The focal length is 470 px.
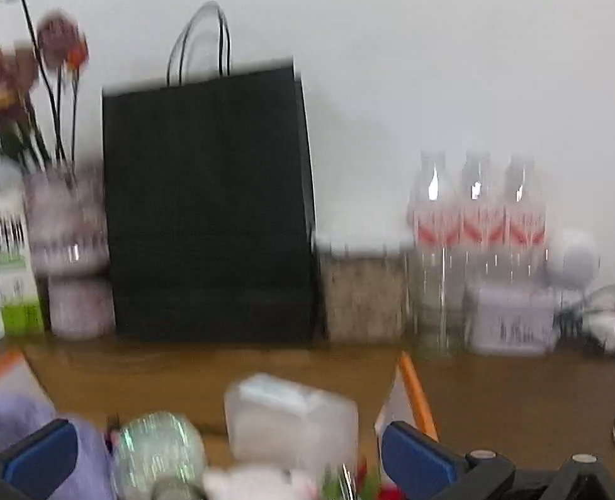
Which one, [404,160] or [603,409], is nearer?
[603,409]

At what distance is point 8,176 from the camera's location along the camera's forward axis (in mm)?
677

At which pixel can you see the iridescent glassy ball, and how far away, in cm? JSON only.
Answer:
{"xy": [158, 457], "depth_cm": 24.3}

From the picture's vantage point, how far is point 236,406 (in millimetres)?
301

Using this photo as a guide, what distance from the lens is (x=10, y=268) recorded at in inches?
23.50

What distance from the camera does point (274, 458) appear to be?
27.7 centimetres

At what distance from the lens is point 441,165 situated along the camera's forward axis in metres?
0.578

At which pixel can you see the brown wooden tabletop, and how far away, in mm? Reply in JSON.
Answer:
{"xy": [514, 413], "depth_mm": 375}

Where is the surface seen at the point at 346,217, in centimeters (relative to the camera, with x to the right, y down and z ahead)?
(5.4, -4.5, 63.9)

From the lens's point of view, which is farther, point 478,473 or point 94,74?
point 94,74

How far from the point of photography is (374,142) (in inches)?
24.26

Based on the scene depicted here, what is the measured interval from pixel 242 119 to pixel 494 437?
414mm

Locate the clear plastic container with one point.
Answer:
(291, 422)

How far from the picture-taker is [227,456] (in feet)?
1.069

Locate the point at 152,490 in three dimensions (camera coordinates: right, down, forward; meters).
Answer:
(-0.087, 0.137, 0.232)

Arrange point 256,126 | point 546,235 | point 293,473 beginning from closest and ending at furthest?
point 293,473
point 256,126
point 546,235

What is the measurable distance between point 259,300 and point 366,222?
0.192 metres

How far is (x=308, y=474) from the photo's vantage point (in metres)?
0.256

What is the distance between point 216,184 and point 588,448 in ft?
1.538

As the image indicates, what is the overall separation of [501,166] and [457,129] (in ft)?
0.253
